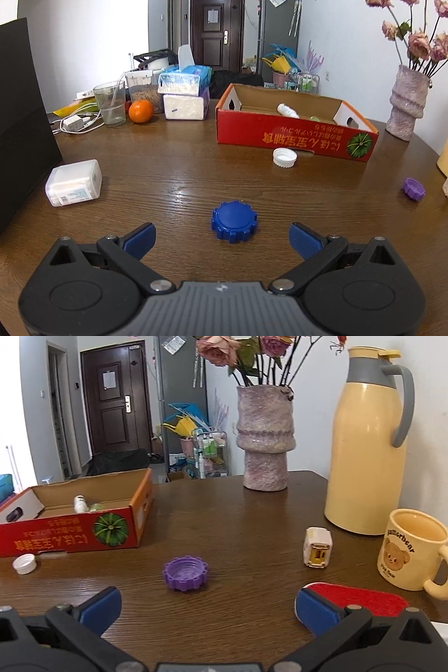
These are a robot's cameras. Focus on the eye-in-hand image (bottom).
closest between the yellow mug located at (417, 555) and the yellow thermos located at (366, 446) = the yellow mug
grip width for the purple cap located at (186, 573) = 5.5 cm
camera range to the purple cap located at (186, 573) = 32.6 cm
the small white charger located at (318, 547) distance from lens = 32.7 cm
